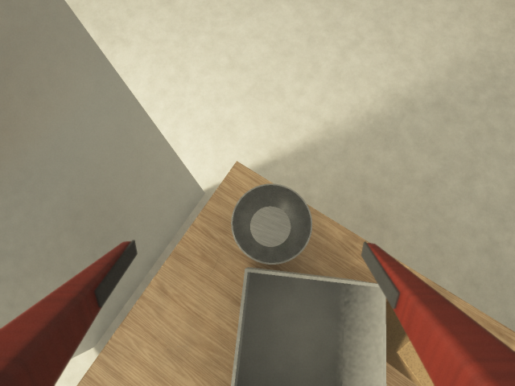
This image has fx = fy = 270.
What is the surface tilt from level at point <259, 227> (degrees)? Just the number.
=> 0
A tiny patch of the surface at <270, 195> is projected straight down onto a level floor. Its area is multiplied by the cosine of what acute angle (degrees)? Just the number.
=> 55
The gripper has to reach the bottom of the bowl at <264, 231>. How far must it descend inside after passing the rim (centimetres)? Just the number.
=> 3.9
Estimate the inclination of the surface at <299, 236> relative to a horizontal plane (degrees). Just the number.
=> 54
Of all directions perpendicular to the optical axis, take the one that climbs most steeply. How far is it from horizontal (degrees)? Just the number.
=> 15
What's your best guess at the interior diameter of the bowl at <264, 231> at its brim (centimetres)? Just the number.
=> 11.0
